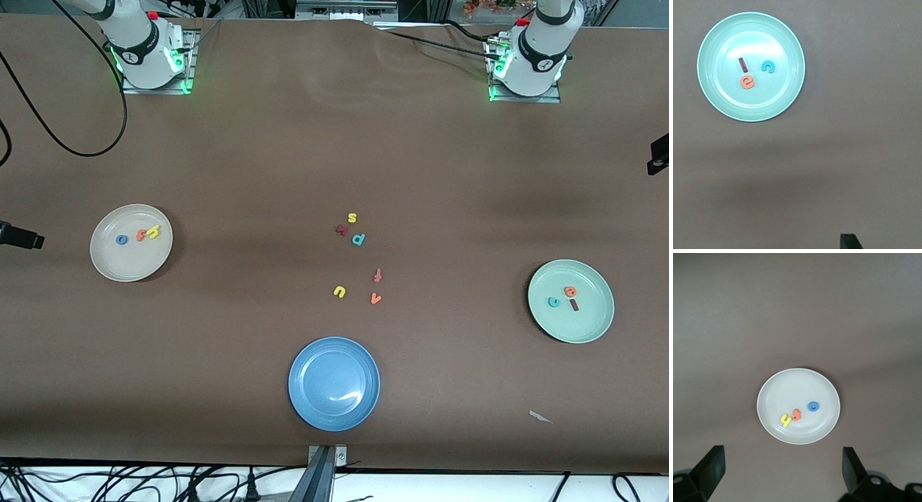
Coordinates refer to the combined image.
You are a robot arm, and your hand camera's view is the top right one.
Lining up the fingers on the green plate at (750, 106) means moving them 32 mm left and 68 mm up.
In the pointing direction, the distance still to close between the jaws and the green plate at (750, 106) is 412 mm.
